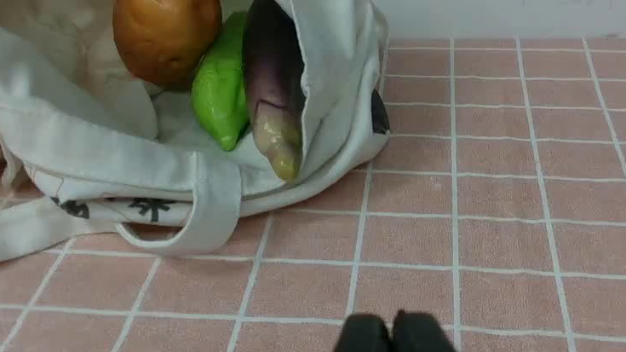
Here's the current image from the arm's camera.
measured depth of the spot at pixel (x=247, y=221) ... 0.40 m
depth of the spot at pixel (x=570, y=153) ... 0.45 m
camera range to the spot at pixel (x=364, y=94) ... 0.40 m
